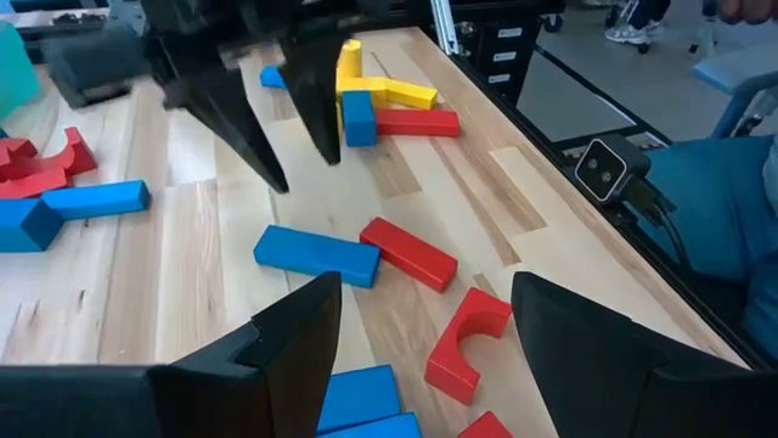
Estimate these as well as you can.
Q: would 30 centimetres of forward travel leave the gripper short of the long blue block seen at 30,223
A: no
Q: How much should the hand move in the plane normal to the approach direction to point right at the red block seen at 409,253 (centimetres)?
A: Move 0.1 centimetres right and 6.6 centimetres down.
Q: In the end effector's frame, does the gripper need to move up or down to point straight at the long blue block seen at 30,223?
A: Move the gripper down.
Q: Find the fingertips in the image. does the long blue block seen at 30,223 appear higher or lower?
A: In the image, the long blue block seen at 30,223 appears higher than the fingertips.
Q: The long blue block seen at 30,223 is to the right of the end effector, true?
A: no
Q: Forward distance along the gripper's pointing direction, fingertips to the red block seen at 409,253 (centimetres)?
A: Close to 17.1 centimetres.
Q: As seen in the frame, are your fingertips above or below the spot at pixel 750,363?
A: The fingertips appear above the spot at pixel 750,363 in the frame.
